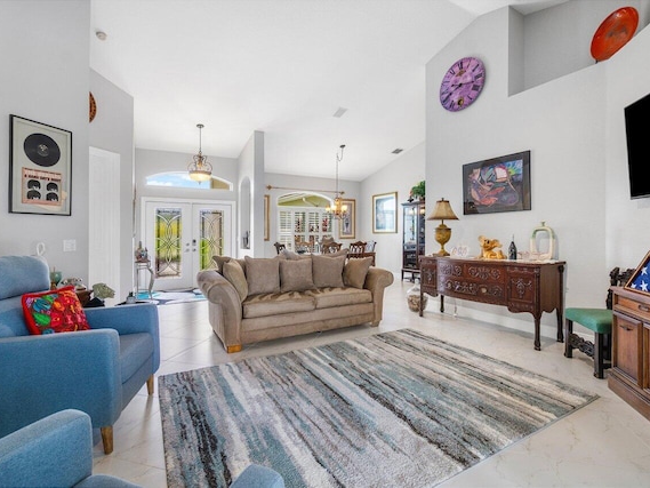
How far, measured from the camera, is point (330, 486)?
146 centimetres

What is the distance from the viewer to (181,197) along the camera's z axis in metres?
6.93

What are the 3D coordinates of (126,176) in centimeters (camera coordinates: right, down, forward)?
(-278, -94, 459)

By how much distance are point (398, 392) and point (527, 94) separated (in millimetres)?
3583

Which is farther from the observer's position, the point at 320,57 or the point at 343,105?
the point at 343,105

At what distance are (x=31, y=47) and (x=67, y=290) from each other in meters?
2.17

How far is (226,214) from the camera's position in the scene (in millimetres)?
7430

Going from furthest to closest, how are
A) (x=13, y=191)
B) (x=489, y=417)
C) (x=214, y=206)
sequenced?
(x=214, y=206) > (x=13, y=191) > (x=489, y=417)

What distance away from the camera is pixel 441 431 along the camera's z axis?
185cm

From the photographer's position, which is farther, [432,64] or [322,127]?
[322,127]

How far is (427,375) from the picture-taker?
8.46ft

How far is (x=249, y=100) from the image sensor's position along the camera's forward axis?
5112 mm

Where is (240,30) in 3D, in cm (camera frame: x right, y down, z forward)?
(-98, -247, 376)

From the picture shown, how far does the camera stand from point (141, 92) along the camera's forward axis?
465 centimetres

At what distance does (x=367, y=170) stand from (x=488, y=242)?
5430 mm

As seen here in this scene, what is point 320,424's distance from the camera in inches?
75.6

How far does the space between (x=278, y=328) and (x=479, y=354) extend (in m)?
1.98

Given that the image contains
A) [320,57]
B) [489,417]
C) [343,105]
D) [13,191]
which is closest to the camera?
[489,417]

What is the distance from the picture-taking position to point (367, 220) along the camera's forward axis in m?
9.23

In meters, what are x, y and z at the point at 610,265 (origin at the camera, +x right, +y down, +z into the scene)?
(2.73, 0.21, 3.03)

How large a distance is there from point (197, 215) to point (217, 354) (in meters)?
4.72

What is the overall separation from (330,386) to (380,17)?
4.12 m
